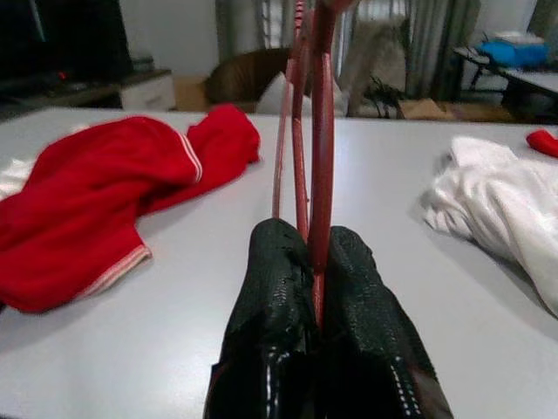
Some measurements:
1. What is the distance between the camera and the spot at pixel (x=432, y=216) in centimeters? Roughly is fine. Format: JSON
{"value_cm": 38}
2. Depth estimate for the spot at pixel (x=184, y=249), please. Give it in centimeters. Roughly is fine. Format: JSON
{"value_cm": 35}
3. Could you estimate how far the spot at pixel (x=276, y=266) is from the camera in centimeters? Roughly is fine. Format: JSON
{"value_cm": 7}
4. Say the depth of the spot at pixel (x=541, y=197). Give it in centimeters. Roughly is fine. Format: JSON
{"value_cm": 33}
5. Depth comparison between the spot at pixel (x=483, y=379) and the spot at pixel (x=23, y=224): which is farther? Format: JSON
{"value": "spot at pixel (x=23, y=224)"}
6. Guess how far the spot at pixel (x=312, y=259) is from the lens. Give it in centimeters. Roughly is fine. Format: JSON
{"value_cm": 8}
